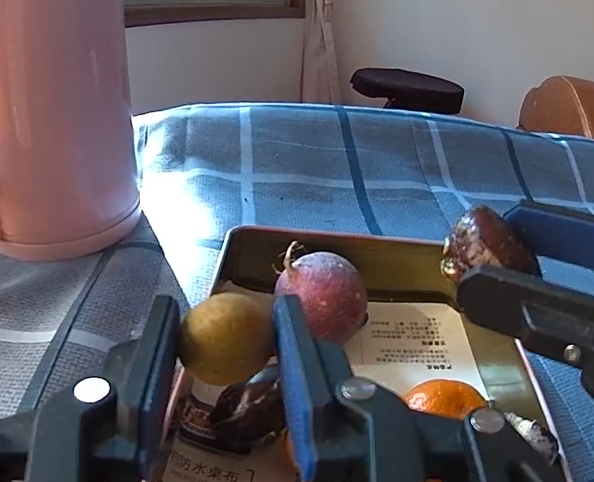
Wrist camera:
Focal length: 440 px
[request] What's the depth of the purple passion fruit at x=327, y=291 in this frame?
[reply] About 207 mm.
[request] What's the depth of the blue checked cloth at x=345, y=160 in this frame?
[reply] About 414 mm.
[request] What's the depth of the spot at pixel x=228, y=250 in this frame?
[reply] About 234 mm.
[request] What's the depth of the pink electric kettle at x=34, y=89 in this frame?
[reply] About 223 mm.
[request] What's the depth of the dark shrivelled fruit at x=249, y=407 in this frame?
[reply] About 156 mm.
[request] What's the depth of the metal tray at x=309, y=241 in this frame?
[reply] About 249 mm.
